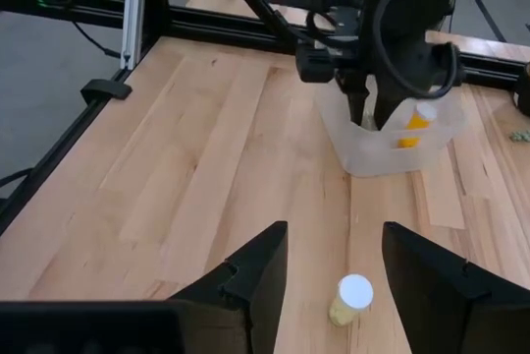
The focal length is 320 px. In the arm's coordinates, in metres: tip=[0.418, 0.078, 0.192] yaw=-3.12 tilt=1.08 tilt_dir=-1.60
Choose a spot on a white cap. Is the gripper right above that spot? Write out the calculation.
White cap: pixel (355, 291)
Going straight down, the gripper lands: below the image
Offset right in the image ≈ 0.040 m
Offset up in the image ≈ 0.037 m
Image right, in the arm's axes = (cos(yaw), sin(yaw)) = (cos(-3.12), sin(-3.12)) = (-1.000, -0.022)
Image up, in the arm's axes = (-sin(yaw), cos(yaw)) = (0.022, -1.000)
Move = offset right · image right + offset up · image up = 0.040 · (-1.000, -0.022) + 0.037 · (0.022, -1.000) = (-0.039, -0.038) m
Target = tip + move = (0.418, 0.078) + (-0.039, -0.038) = (0.379, 0.040) m
Length of the move = √((-0.039)² + (-0.038)²) = 0.054 m
Lined up (within 0.02 m)? 0.054 ≥ 0.02, so no
